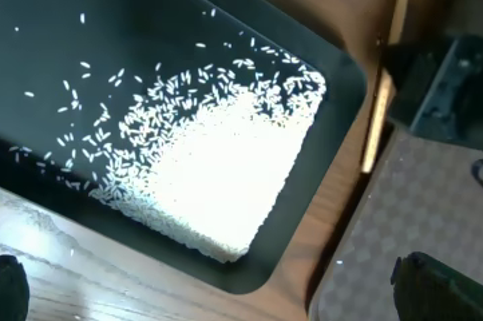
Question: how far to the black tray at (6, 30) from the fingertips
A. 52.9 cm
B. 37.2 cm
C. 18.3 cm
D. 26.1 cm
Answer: D. 26.1 cm

